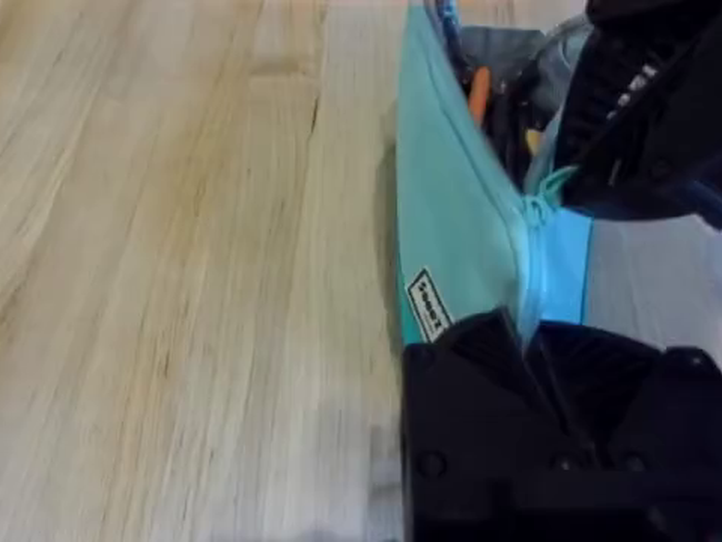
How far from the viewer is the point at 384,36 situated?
38.5cm

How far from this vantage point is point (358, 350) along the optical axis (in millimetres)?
273

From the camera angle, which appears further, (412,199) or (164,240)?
(164,240)

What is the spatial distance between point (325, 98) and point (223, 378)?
0.623 feet

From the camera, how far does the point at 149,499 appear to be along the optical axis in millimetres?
242

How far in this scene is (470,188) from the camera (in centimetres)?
20.7

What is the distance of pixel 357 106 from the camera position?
35.3 centimetres

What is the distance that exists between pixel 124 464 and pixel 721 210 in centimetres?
25.1

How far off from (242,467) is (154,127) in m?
0.21

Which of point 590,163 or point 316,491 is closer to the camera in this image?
point 590,163

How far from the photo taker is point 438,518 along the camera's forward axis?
0.10 metres

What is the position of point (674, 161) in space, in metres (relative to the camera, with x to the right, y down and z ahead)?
(0.082, -0.028, 0.138)

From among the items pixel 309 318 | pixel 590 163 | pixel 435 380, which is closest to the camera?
pixel 435 380

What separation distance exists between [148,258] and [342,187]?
0.11 metres

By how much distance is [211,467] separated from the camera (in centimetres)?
24.8

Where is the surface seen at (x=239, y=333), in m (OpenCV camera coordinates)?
(-0.060, 0.031, 0.279)

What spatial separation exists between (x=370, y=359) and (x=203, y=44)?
250 millimetres

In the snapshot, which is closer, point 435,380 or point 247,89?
point 435,380

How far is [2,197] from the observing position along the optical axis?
0.32m

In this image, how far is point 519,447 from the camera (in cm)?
11.0

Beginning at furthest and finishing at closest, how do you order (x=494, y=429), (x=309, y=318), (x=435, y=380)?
(x=309, y=318), (x=435, y=380), (x=494, y=429)

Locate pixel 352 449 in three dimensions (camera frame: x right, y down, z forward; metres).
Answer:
(-0.004, 0.082, 0.251)

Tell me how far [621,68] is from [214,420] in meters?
0.22
